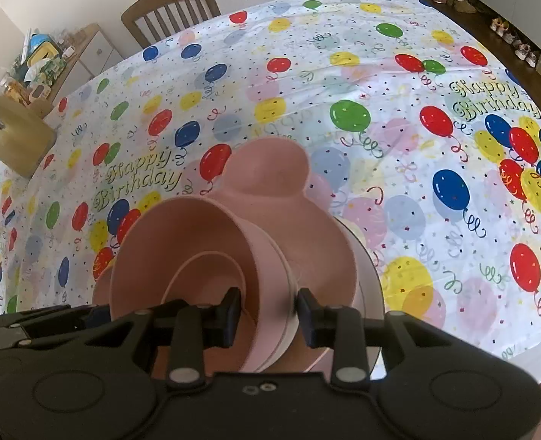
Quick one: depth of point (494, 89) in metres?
0.269

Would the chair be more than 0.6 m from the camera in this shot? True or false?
true

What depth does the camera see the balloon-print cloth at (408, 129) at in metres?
0.279

